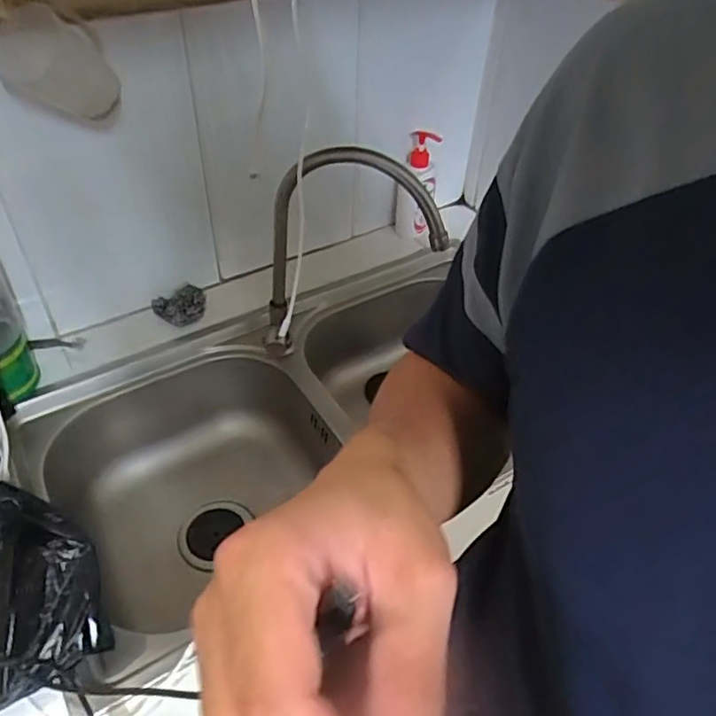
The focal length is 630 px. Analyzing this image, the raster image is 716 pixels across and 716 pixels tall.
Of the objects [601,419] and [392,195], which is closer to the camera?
[601,419]

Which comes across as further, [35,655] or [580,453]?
[35,655]

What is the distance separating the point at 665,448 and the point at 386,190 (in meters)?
0.84

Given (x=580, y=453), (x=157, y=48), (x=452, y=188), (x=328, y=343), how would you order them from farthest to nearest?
(x=452, y=188)
(x=328, y=343)
(x=157, y=48)
(x=580, y=453)

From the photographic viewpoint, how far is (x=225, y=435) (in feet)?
3.05

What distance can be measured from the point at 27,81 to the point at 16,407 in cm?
37.8

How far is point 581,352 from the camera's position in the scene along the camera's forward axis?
27.0 centimetres

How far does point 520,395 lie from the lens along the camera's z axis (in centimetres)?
30.9

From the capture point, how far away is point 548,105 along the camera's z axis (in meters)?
0.28

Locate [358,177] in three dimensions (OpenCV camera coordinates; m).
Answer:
(0.001, -0.275, 0.955)

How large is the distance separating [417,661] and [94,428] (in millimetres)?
749

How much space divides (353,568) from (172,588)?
30.68 inches

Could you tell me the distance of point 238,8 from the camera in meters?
0.64

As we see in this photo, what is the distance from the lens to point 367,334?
0.99m

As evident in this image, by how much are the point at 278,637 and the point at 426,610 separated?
47 mm

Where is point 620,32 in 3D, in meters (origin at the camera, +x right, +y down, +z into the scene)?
(0.103, -0.127, 0.244)

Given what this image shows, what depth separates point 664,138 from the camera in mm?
229

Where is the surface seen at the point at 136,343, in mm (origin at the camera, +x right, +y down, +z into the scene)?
(-305, -20, 859)

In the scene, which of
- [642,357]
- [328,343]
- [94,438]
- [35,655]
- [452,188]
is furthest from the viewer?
[452,188]

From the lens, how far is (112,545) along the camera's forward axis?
0.86 m

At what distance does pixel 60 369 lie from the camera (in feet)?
2.68

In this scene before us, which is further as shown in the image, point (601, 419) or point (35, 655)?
point (35, 655)

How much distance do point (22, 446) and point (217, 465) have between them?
0.870ft
